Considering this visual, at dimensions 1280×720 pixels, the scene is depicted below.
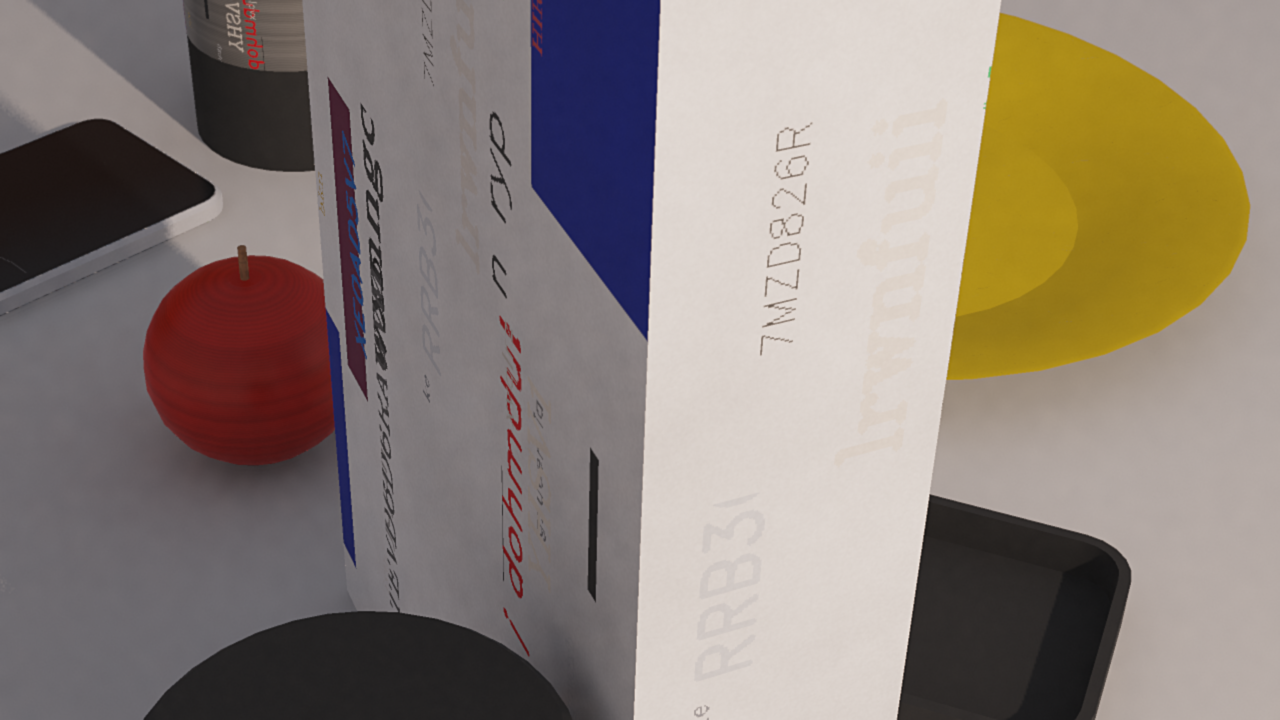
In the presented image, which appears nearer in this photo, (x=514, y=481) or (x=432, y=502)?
(x=514, y=481)

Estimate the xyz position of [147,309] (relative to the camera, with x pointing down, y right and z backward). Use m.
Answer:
(-0.016, -0.157, -0.655)

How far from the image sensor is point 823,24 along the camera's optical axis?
277 millimetres

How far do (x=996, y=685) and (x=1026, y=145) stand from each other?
278mm

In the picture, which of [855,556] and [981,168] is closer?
[855,556]

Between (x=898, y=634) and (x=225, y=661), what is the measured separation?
0.385 feet

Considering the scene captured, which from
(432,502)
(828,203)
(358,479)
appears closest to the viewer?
(828,203)

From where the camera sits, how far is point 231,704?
0.35 meters

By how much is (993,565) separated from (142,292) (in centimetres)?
28.7

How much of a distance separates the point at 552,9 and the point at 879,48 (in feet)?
0.17

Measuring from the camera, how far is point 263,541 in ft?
1.86

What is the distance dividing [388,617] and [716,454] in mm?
83

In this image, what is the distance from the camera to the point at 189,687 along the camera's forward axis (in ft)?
1.15

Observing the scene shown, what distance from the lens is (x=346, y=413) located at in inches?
19.73

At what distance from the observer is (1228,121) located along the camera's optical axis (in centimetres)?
77.4

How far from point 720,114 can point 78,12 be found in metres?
0.60

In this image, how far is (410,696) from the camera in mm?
351

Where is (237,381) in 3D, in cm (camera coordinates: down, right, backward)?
(0.6, -10.9, -55.7)

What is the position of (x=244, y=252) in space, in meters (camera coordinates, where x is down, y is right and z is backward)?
(-0.030, -0.109, -0.564)

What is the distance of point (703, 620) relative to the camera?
33.5cm

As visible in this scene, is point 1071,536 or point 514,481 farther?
point 1071,536

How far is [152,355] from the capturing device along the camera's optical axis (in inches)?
22.39

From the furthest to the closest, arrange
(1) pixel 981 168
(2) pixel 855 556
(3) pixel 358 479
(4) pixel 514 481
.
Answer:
(1) pixel 981 168, (3) pixel 358 479, (4) pixel 514 481, (2) pixel 855 556
